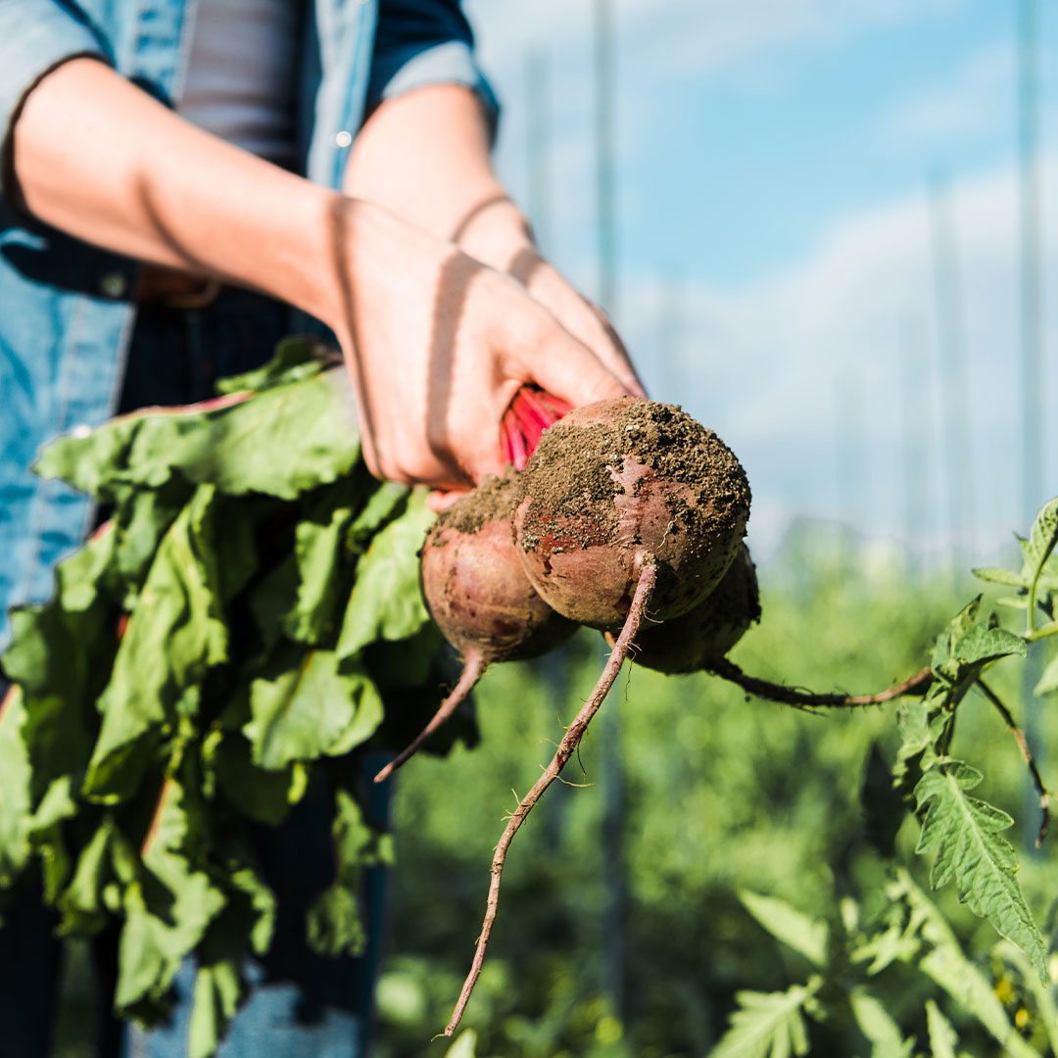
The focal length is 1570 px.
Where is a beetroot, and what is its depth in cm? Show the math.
Location: (483, 594)
Edge pixels: (385, 778), (494, 477)
Apparent span = sqrt((494 - 385)^2 + (778 - 477)^2) = 320 px
Real span: about 11.5 cm
Distance = focal length * real span / apparent span = 1570 * 11.5 / 320 = 56.4 cm
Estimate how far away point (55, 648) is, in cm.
65.7
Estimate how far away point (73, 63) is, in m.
0.610
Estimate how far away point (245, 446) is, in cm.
63.6
